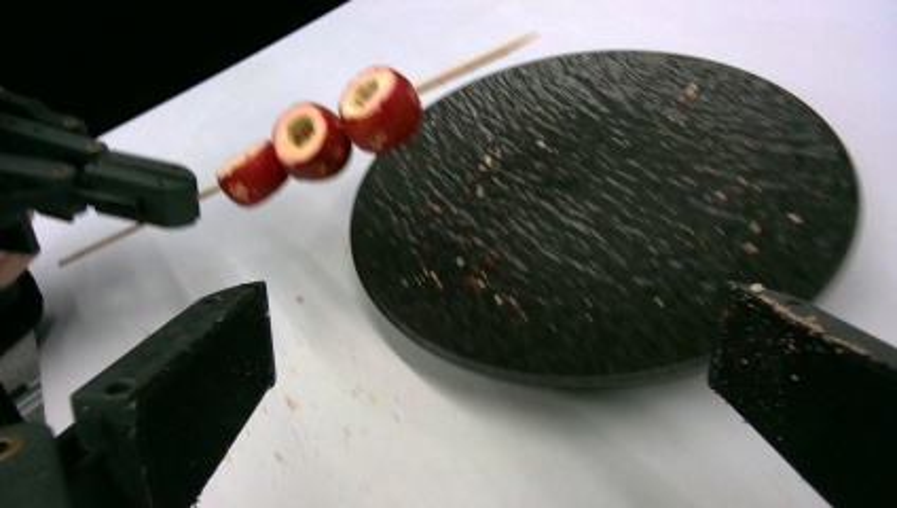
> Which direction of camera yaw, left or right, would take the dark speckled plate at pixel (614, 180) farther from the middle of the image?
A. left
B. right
A.
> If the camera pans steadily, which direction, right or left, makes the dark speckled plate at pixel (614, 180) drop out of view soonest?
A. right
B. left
B.
